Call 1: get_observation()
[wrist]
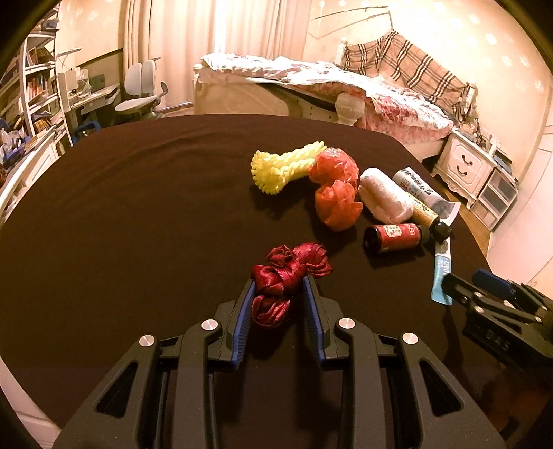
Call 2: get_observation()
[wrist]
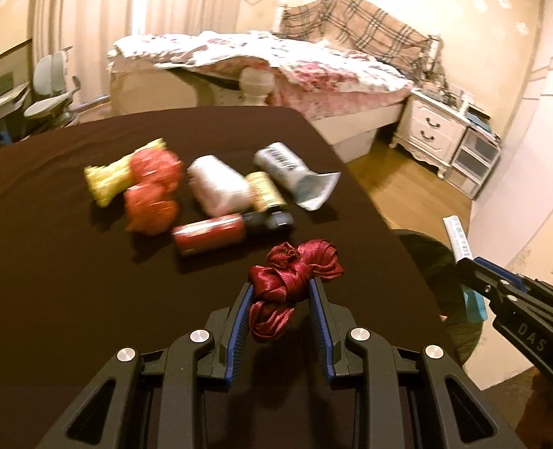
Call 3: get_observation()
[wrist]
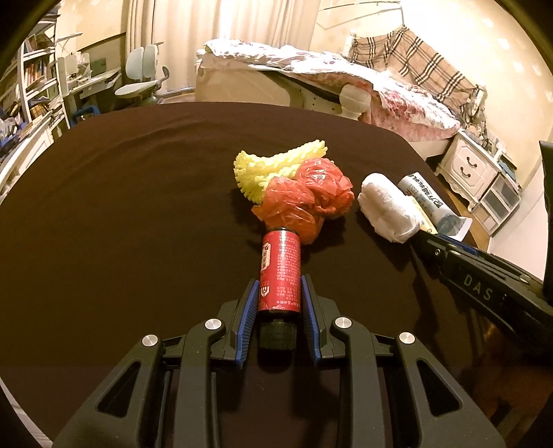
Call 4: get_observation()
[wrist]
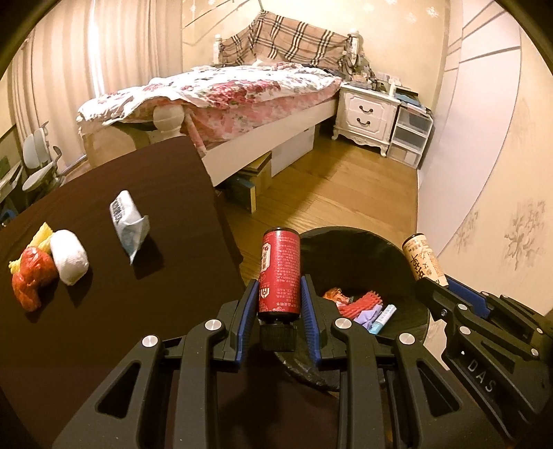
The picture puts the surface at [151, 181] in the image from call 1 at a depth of 20.4 centimetres.
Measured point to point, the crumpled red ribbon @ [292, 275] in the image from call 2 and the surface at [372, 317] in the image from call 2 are 8.6 centimetres apart.
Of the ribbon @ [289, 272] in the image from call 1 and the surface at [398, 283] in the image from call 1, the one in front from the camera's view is the ribbon @ [289, 272] in the image from call 1.
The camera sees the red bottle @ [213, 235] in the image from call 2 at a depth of 17.1 centimetres.
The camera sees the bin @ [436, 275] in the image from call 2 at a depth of 41.5 centimetres.
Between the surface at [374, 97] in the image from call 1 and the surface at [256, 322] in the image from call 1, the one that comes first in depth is the surface at [256, 322] in the image from call 1.
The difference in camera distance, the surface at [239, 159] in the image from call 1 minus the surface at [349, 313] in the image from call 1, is 11.6 centimetres.
